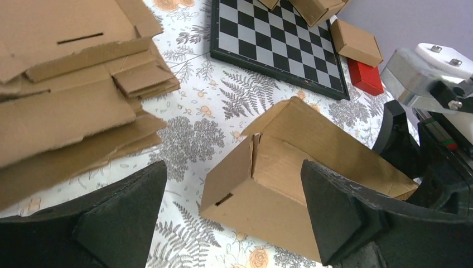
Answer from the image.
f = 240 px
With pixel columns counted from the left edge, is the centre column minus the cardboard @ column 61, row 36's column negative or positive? positive
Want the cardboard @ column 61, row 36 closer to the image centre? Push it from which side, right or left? left
